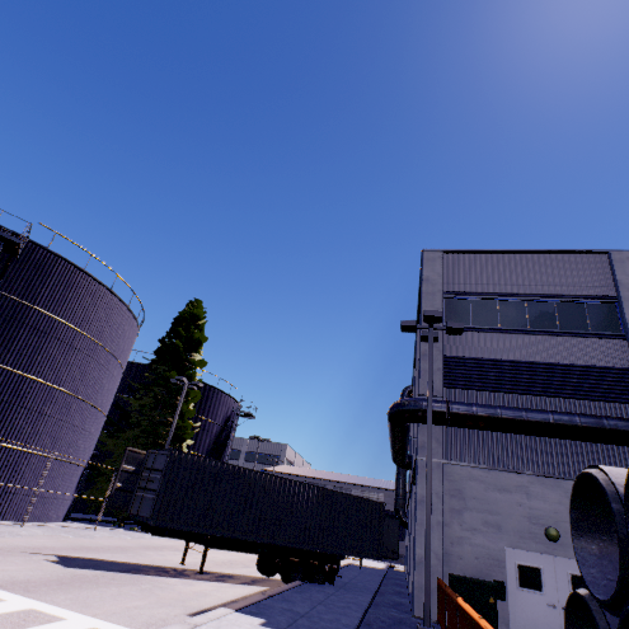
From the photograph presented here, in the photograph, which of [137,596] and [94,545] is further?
[94,545]

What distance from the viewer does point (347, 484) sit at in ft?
197

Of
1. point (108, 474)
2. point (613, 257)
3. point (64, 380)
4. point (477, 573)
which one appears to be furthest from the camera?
point (108, 474)

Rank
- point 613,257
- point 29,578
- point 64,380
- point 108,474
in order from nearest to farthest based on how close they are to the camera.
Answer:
point 29,578 < point 613,257 < point 64,380 < point 108,474

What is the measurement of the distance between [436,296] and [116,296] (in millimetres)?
18151

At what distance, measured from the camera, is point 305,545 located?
16.6m

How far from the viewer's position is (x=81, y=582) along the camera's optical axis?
10.0 m

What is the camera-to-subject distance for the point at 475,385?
17290 millimetres

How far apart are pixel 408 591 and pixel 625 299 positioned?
1698 cm

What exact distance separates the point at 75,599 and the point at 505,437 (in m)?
14.6

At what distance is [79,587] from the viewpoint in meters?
9.47

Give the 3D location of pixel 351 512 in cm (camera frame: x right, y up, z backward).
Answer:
(159, -886, -1843)

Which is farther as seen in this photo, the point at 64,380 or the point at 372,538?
the point at 64,380

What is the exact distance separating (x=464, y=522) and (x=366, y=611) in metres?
4.65

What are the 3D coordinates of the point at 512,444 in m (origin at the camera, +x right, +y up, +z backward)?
(7.52, -4.95, -16.02)

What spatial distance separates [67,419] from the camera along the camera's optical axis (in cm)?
2077

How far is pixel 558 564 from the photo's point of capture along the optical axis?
1415cm

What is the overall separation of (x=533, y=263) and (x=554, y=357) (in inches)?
186

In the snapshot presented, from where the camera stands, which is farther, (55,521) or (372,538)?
(55,521)

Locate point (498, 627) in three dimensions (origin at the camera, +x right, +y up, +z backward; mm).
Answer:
(5867, -10034, -13545)

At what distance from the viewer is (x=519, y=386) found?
1698cm

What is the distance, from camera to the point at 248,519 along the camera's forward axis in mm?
15344

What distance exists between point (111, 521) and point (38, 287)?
17.4 metres
